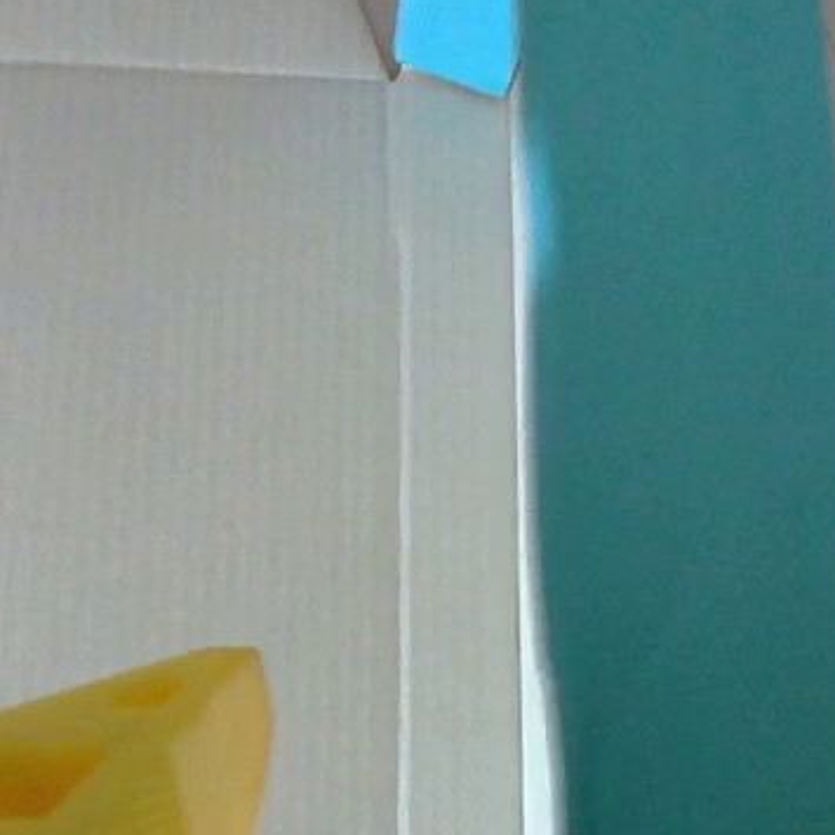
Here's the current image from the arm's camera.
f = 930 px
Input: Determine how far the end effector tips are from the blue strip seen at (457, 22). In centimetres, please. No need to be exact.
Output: 14 cm
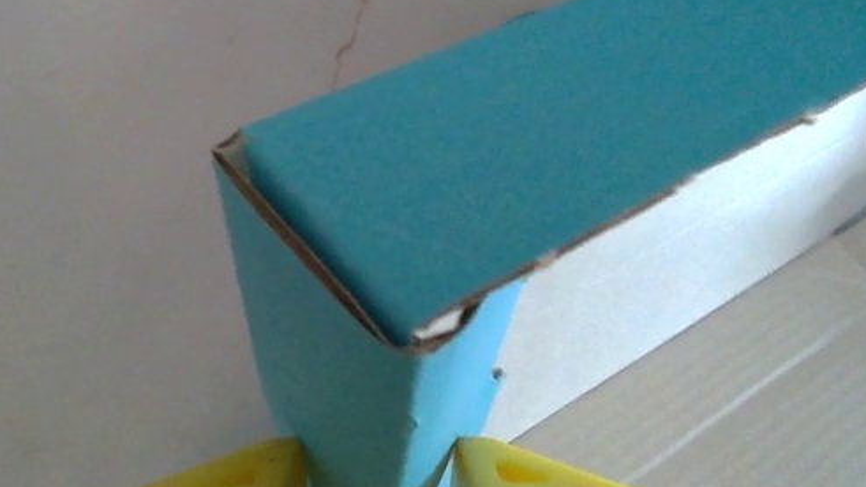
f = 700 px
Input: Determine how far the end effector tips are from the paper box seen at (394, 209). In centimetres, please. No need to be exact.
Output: 5 cm
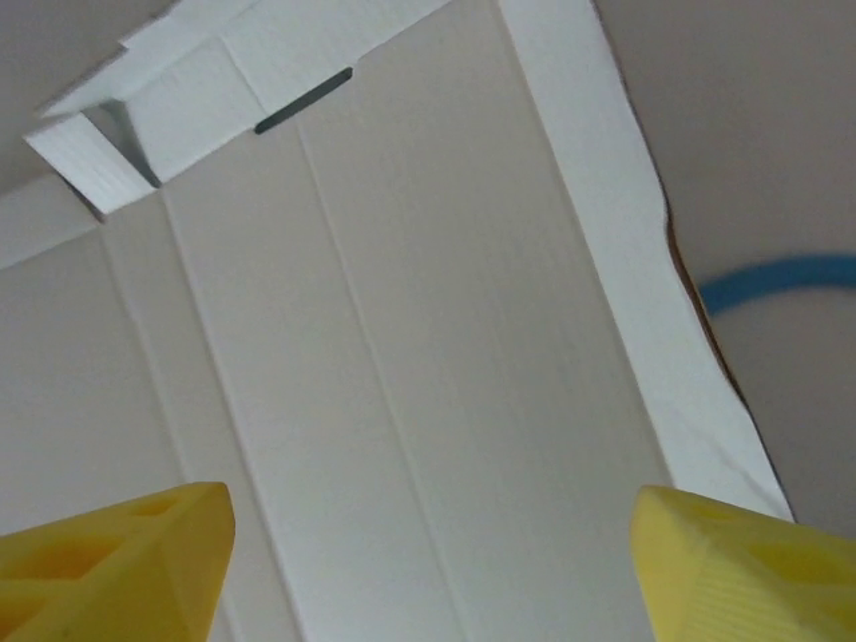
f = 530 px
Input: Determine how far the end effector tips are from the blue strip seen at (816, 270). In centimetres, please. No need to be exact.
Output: 12 cm
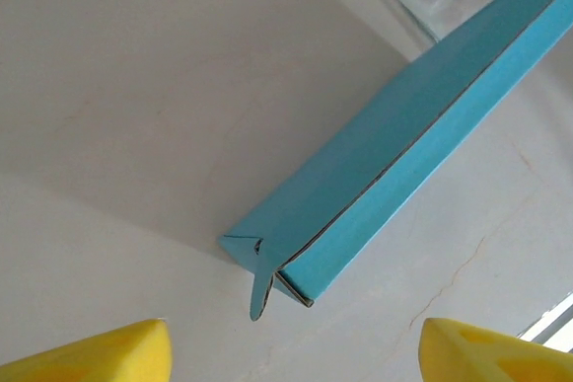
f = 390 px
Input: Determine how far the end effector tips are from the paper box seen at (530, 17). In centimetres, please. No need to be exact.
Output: 17 cm
